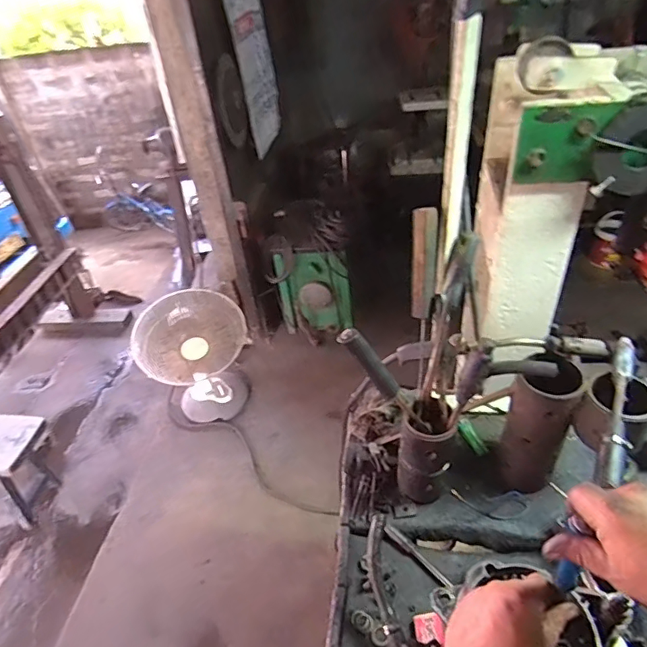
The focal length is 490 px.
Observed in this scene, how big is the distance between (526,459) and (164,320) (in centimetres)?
142.1

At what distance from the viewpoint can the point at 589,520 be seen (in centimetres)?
40.5

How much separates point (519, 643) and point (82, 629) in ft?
4.999

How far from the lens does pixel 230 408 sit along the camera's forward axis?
2.169 metres

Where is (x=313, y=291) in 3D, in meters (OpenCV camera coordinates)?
(-0.049, -0.149, 2.280)

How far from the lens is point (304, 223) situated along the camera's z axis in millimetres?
2110

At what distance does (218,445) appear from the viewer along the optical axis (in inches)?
81.00

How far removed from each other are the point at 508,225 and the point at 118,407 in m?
2.320

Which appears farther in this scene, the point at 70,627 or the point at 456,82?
the point at 70,627

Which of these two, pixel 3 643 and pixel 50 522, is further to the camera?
pixel 50 522

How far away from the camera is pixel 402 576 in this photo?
2.366ft

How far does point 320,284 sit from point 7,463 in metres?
1.400

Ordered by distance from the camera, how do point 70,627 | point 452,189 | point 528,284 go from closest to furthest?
point 452,189 → point 528,284 → point 70,627

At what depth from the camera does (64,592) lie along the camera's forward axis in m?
1.892

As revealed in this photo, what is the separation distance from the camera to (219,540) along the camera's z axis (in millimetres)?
1668

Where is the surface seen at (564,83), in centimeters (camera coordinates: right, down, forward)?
(38.3, -38.1, 77.9)

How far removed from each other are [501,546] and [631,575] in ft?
1.425

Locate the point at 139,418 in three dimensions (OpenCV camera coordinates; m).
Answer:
(-0.931, 0.483, 2.485)

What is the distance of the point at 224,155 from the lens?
186.2cm

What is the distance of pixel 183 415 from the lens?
2.163 m

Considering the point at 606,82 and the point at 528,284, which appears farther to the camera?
the point at 528,284

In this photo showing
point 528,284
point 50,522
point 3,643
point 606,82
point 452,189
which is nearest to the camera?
point 452,189

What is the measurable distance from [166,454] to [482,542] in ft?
5.092
